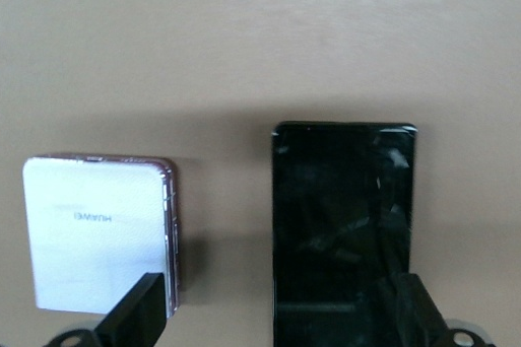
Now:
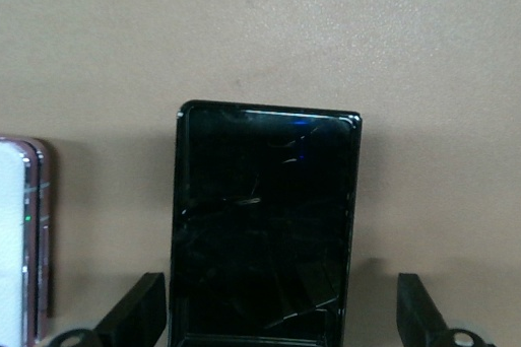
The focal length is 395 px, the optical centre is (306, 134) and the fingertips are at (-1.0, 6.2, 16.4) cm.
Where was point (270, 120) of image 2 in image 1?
[346, 134]
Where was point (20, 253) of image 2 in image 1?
[164, 245]
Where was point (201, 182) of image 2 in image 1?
[294, 185]
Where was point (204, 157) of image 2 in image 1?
[297, 167]
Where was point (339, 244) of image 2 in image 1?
[403, 223]
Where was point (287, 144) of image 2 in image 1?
[361, 152]
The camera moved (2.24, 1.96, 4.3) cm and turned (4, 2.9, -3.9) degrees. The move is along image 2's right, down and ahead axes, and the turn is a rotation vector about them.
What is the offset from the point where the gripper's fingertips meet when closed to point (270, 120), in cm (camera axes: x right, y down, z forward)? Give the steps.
Same point in image 1: (346, 134)
Lens distortion: small
With the camera's turn undone = (346, 134) rotated by (-4, -2.9, 3.9) degrees = (325, 164)
Disparity in x = 325 − 270 = 55 px
Pixels from centre = 325 − 306 = 19 px
Depth = (focal length × move right − pixels from centre × move ahead) ÷ disparity = (395 × 2.24 − 19 × 4.3) ÷ 55 = (884.8 − 81.7) ÷ 55 = 803.1 ÷ 55 = 14.6 cm
Right of the camera = (x − centre x) × depth ÷ focal length = (270 − 306) × 14.6 ÷ 395 = -1.3 cm
Down from the camera = (y − centre y) × depth ÷ focal length = (120 − 134) × 14.6 ÷ 395 = -0.5 cm
Offset = (right, down, depth) − fingertips = (-1.3, -0.5, 14.6) − (-1.0, 6.2, 16.4) = (-0.3, -6.7, -1.8) cm
Would closing now pinch that exact spot? no
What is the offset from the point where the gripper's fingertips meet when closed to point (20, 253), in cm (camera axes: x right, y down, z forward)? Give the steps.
Same point in image 1: (164, 245)
Lens distortion: small
With the camera's turn undone = (164, 245) rotated by (-4, -2.9, 3.9) degrees = (129, 267)
Disparity in x = 129 − 20 = 109 px
Pixels from centre = 129 − 306 = -177 px
Depth = (focal length × move right − pixels from centre × move ahead) ÷ disparity = (395 × 2.24 − (-177) × 4.3) ÷ 109 = (884.8 − (-761.1)) ÷ 109 = 1645.9 ÷ 109 = 15.1 cm
Right of the camera ≈ -11.1 cm
Down from the camera ≈ 4.6 cm
Offset = (right, down, depth) − fingertips = (-11.1, 4.6, 15.1) − (-1.0, 6.2, 16.4) = (-10.1, -1.6, -1.3) cm
Would closing now pinch that exact spot? no
